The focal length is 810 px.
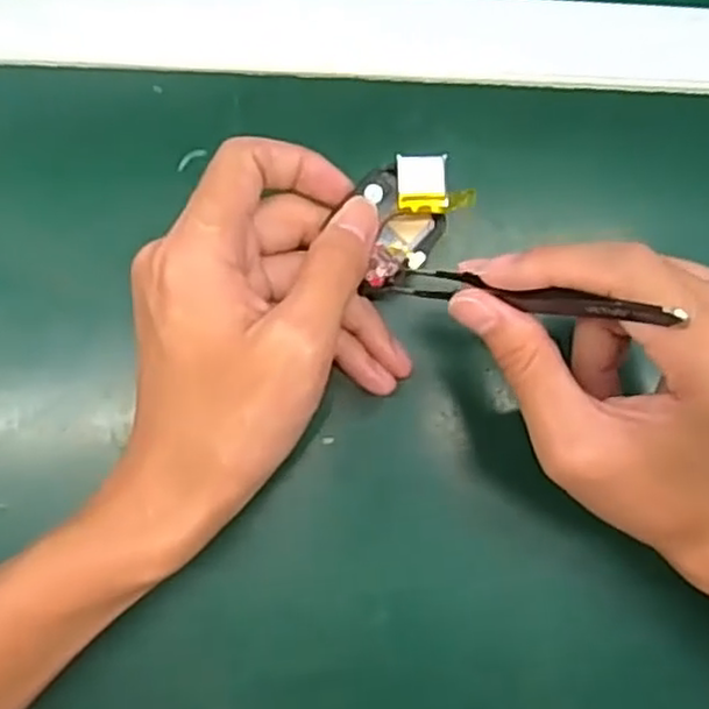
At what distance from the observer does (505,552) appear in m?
0.336

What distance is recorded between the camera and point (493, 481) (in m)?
0.341

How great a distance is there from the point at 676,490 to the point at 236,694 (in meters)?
0.193

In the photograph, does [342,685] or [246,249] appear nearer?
[246,249]

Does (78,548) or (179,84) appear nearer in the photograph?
(78,548)

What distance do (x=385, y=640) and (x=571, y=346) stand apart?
0.473 ft

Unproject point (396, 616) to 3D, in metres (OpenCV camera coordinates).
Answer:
(0.018, 0.108, 0.333)

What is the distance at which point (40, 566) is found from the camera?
0.271 m

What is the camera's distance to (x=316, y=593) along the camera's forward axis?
0.334 m

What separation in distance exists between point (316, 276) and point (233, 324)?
0.034 metres

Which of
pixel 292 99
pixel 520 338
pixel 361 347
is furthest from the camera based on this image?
pixel 292 99

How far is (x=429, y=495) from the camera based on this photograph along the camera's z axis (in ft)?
1.112

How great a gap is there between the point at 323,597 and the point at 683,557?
14.4cm

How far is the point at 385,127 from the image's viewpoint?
35.1 cm

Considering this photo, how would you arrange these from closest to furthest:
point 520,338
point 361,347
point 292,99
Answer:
1. point 520,338
2. point 361,347
3. point 292,99

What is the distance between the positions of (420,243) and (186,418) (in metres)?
0.114

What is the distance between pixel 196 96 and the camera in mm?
348

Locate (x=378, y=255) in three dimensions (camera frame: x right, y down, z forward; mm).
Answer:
(10, -39, 315)

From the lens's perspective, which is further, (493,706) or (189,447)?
(493,706)

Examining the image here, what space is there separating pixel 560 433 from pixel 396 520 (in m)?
0.106

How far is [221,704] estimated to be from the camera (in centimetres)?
33.1

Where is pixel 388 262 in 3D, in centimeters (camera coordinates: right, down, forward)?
(1.4, -3.6, 31.5)

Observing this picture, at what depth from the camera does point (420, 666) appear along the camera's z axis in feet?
1.083
